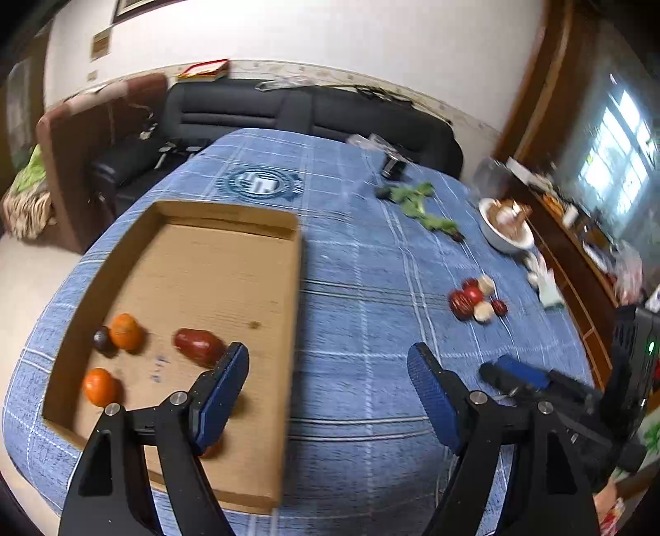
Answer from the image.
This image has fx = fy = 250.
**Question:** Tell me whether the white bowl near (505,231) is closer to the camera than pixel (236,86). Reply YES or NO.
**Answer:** YES

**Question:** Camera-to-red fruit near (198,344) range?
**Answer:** 6.8 inches

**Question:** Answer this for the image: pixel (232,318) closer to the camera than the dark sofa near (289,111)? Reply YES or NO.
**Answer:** YES

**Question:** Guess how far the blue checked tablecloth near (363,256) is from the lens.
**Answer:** 13.2 inches

